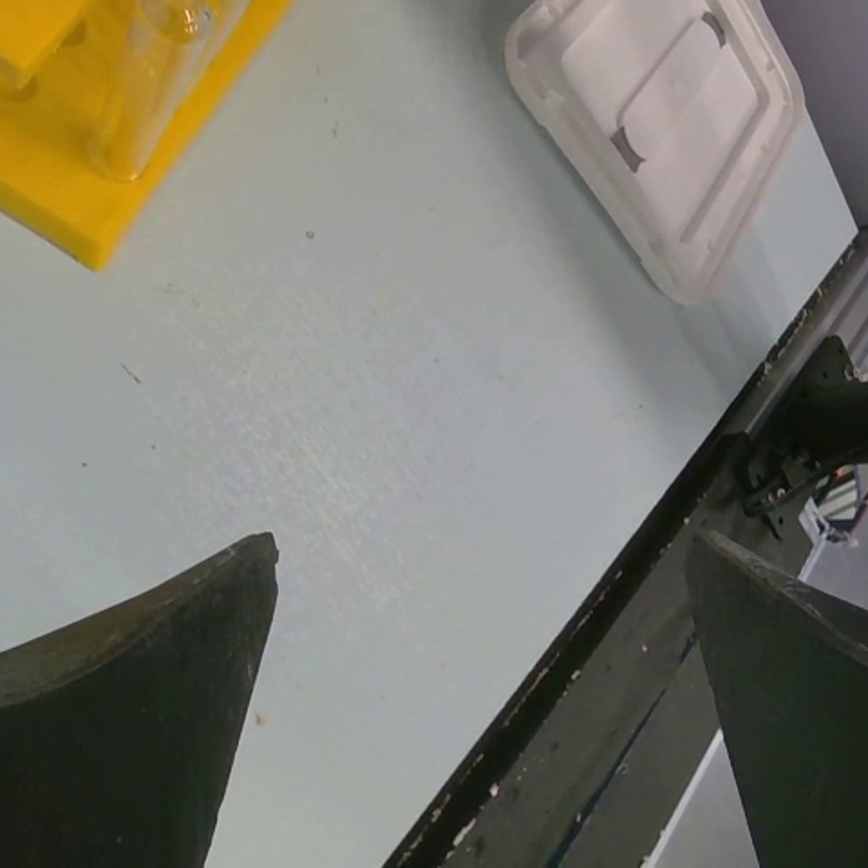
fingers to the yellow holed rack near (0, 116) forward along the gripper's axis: 164 mm
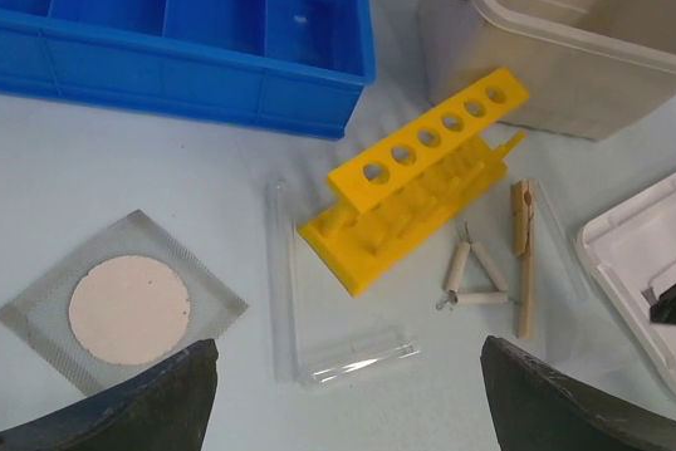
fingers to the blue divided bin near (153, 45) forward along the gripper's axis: 283 mm
